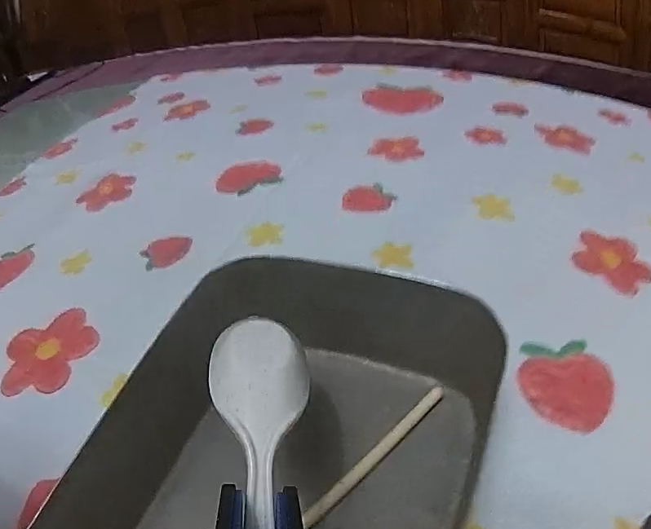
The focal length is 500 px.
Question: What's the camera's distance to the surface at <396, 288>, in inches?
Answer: 7.6 inches

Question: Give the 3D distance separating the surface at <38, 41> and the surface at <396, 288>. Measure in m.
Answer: 1.895 meters

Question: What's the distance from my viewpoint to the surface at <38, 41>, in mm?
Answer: 1516 millimeters

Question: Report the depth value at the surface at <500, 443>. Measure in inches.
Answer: 7.5 inches

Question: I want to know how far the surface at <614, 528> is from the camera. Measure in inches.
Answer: 6.1 inches

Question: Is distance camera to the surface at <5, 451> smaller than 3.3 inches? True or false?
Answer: false

